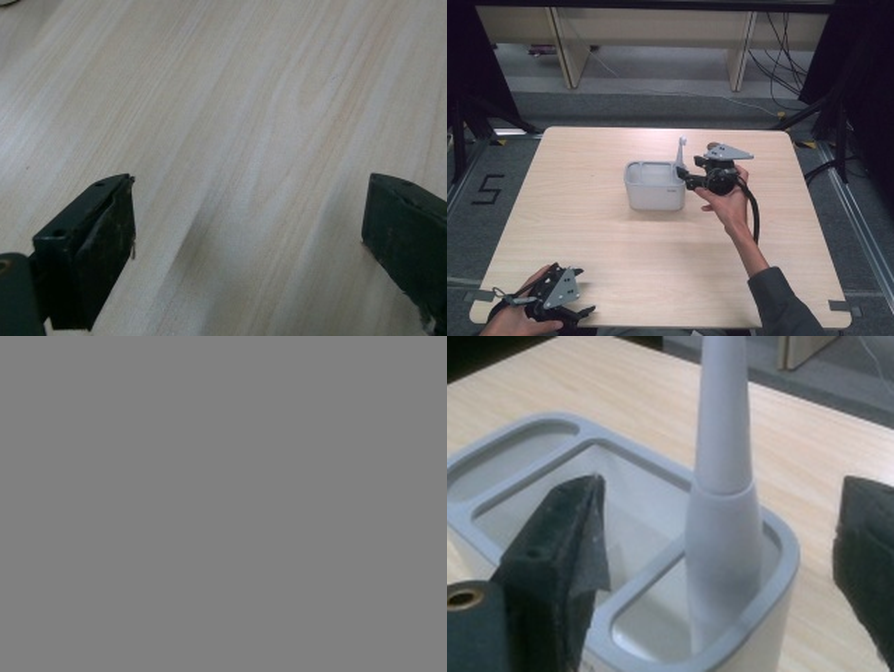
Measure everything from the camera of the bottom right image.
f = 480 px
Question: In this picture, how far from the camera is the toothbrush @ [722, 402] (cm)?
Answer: Approximately 11.1cm

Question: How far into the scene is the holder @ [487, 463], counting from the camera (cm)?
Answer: Approximately 21.9cm

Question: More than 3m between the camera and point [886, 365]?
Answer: No

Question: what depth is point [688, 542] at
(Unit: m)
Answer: Approximately 0.144m

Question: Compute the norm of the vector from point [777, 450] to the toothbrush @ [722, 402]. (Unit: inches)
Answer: Approximately 11.2in

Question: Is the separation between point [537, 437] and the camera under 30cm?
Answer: Yes

